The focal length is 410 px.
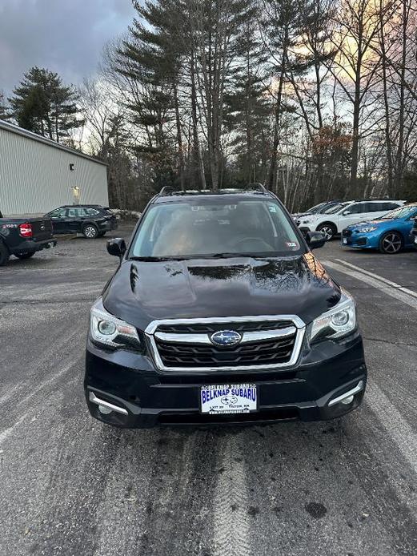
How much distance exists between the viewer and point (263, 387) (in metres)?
2.30

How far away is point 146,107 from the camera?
32.9 metres

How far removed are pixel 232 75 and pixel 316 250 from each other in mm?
21440

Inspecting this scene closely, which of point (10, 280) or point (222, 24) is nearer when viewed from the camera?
point (10, 280)

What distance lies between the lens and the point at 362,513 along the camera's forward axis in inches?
86.6

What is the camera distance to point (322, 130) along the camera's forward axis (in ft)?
87.1

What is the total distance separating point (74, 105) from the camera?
139 ft

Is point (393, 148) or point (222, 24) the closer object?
point (222, 24)

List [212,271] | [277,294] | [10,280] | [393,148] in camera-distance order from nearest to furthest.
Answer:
[277,294] → [212,271] → [10,280] → [393,148]

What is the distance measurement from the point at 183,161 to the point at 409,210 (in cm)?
2355

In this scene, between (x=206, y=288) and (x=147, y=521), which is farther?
(x=206, y=288)

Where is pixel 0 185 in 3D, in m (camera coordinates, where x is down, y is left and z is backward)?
(-4.36, 9.81, -19.45)

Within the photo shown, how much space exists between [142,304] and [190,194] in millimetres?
2371

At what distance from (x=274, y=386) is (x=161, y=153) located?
3371 cm

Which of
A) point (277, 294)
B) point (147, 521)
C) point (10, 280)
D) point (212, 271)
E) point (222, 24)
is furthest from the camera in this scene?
point (222, 24)

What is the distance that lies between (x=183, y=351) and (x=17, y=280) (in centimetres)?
828

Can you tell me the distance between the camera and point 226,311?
2.42 metres

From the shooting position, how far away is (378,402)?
3367mm

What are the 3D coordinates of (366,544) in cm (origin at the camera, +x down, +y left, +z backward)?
(129, -77, -201)

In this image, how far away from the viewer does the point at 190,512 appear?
224 cm

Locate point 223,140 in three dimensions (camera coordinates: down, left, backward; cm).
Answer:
(-1085, -120, -3262)

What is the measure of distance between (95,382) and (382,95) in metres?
28.6

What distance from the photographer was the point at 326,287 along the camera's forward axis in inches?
111
